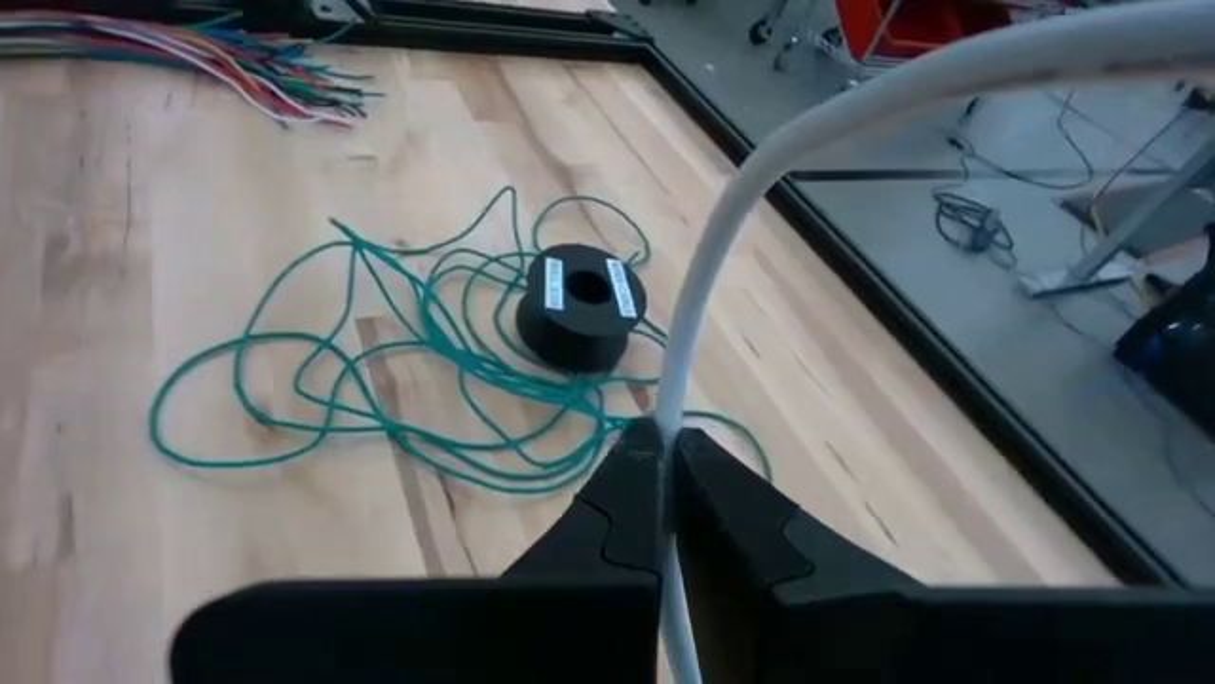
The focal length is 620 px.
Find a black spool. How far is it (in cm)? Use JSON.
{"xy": [579, 312], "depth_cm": 32.4}
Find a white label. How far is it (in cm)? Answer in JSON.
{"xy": [617, 274], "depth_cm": 35.1}
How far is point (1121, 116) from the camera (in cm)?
392.0
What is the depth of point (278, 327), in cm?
31.5
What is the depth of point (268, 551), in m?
0.24
